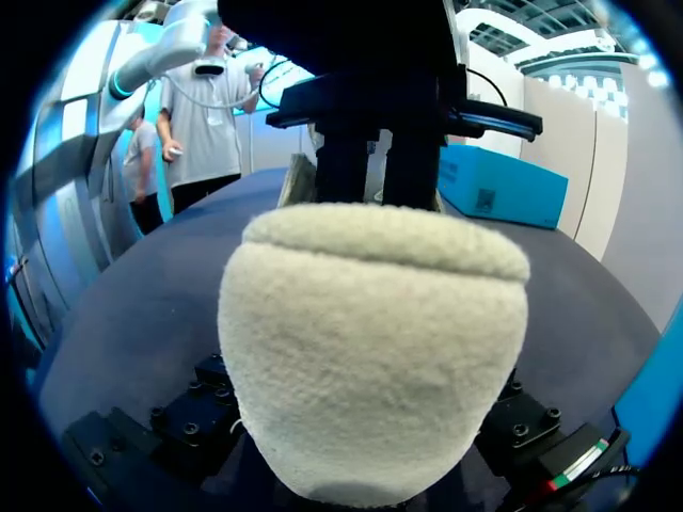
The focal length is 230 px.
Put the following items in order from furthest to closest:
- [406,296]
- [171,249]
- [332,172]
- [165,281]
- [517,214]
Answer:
[517,214], [171,249], [165,281], [332,172], [406,296]

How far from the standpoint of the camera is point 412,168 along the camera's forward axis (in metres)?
0.081

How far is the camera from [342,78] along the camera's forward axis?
0.236 ft

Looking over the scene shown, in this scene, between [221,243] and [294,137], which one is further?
[294,137]

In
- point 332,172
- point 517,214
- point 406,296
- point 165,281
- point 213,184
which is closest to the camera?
point 406,296

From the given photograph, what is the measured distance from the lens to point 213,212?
0.392m

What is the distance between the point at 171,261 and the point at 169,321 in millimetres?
129

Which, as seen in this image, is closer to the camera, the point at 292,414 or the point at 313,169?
the point at 292,414

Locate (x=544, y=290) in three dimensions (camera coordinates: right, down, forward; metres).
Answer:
(0.229, 0.034, 0.202)

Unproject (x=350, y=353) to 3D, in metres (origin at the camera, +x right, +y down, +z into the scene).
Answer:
(-0.001, 0.016, 0.037)

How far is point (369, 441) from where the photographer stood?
3.7 cm

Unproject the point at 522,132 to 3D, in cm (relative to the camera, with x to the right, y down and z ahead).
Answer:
(6.6, -5.2, 6.0)

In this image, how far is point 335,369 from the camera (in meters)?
0.037

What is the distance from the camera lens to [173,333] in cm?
13.7

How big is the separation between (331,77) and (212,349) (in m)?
0.183

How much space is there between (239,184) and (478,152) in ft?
2.221

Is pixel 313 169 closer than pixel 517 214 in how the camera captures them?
Yes

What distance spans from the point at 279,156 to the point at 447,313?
2101 mm

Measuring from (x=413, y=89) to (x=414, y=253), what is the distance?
69 mm

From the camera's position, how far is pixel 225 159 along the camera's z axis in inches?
32.39

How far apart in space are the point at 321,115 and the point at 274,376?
0.333 feet

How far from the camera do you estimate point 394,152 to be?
81 millimetres

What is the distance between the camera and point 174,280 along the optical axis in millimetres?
198
